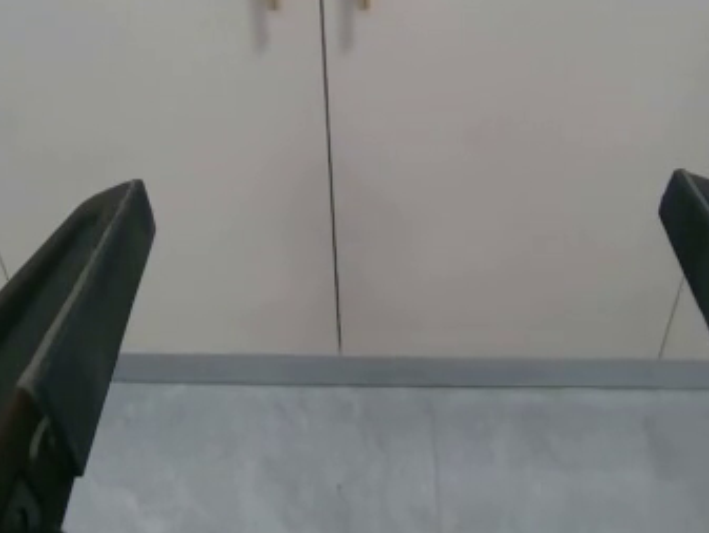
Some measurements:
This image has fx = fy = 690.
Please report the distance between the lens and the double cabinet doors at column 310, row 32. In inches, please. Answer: 25.3 in
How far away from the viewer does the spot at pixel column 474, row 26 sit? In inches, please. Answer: 24.9 in
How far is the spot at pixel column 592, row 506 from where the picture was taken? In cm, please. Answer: 86.2 cm
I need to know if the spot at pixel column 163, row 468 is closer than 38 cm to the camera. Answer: No
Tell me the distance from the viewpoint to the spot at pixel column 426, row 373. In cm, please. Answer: 99.4 cm
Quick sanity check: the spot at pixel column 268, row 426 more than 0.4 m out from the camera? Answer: Yes
